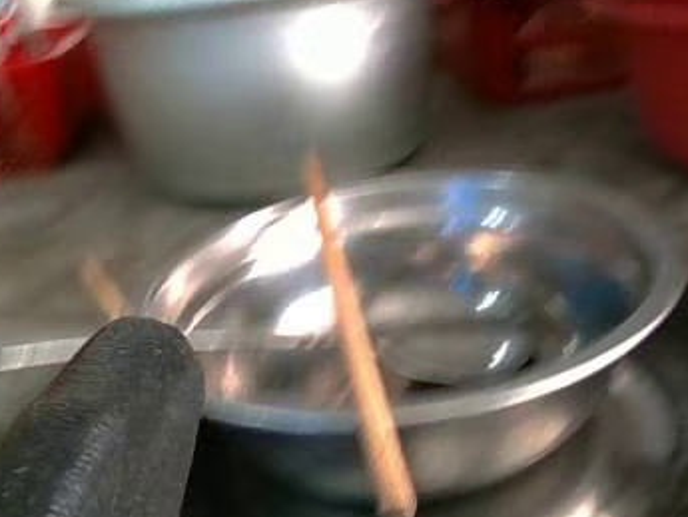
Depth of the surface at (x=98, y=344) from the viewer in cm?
8.9

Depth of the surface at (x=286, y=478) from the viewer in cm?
19.8

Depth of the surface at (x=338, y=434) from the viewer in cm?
17.6

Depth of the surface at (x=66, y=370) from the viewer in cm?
8.3

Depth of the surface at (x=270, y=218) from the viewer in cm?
28.3

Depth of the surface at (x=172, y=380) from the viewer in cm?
8.8

